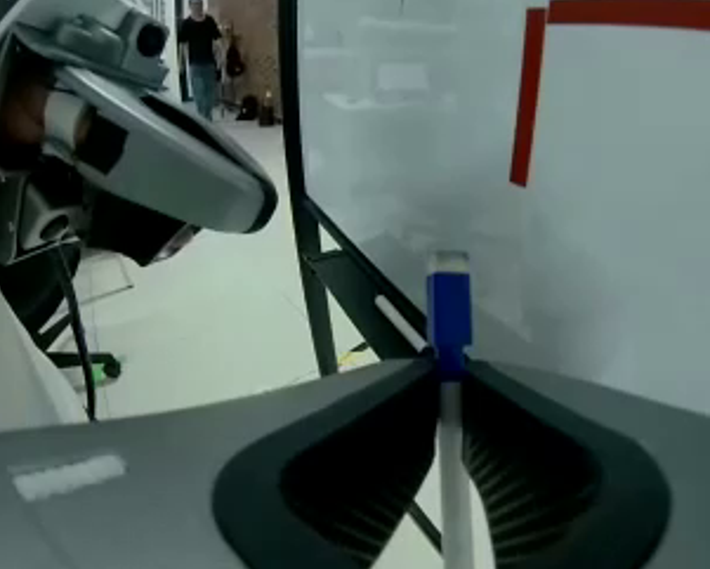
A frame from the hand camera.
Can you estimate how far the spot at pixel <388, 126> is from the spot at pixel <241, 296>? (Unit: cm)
About 163.5 cm.

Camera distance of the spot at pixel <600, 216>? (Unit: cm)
I'd estimate 11.4 cm.

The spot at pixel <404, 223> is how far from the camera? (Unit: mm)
I'd say 262 mm.

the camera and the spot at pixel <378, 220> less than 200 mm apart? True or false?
false

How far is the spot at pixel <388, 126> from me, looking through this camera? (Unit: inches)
Depth: 9.4 in.

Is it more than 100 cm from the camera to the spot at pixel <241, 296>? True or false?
true

